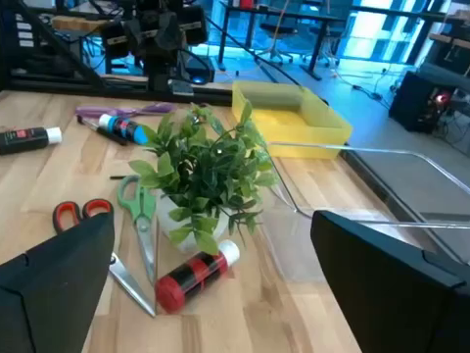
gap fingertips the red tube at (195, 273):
8.7 inches
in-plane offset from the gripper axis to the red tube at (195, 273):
left by 0.2 inches; down by 5.8 inches
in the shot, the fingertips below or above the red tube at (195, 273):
above
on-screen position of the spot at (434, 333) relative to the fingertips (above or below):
below
